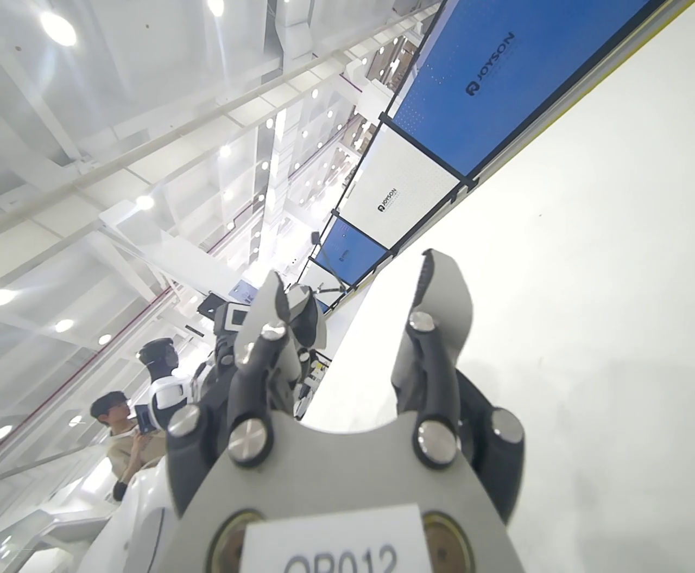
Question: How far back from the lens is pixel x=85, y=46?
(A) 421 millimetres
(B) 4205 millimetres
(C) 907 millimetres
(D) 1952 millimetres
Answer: (B) 4205 millimetres

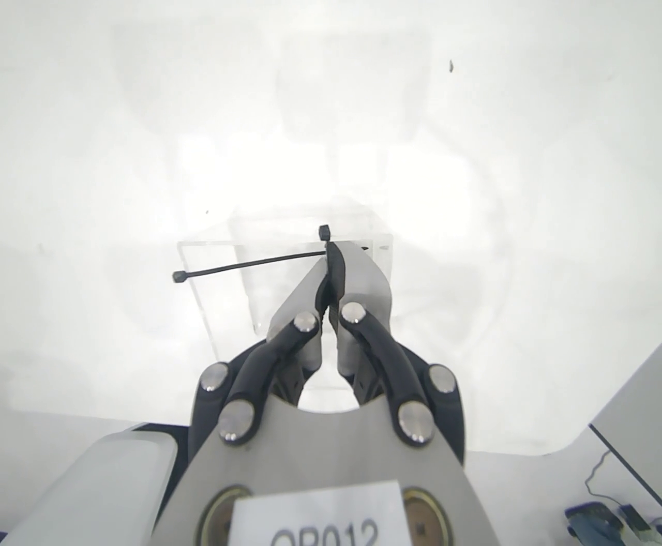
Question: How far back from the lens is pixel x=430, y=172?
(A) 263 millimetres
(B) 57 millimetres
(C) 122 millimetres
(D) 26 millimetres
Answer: (C) 122 millimetres

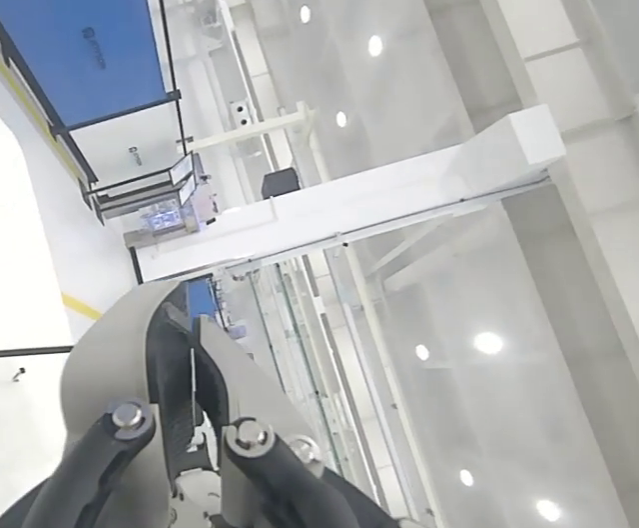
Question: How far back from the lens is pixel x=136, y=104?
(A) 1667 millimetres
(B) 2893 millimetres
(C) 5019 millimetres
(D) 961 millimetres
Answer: (B) 2893 millimetres

